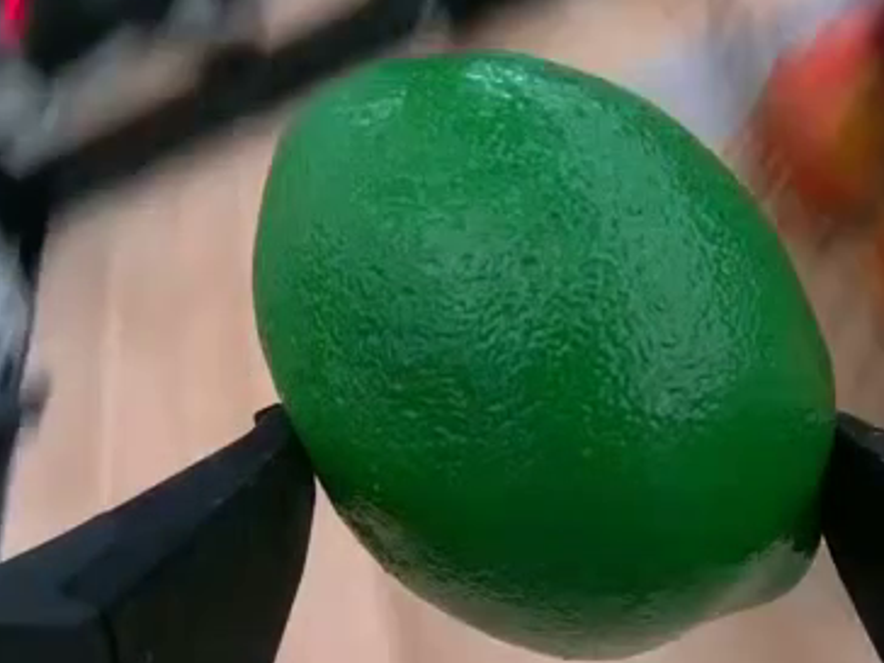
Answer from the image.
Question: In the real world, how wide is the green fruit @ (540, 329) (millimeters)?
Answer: 61

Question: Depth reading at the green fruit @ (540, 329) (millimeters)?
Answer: 82

